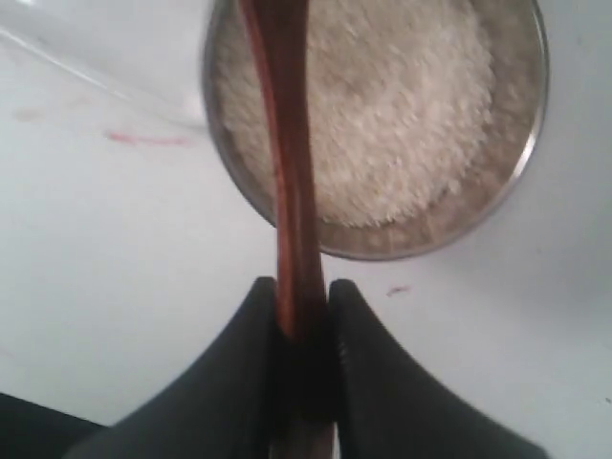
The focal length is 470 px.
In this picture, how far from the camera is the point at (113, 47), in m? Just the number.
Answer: 0.238
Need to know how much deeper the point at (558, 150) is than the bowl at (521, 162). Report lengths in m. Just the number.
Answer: 0.070
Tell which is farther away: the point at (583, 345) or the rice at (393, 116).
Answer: point at (583, 345)
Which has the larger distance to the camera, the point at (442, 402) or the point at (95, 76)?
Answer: point at (95, 76)
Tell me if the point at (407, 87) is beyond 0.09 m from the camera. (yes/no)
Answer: Yes.
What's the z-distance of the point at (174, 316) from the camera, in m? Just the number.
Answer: 0.267
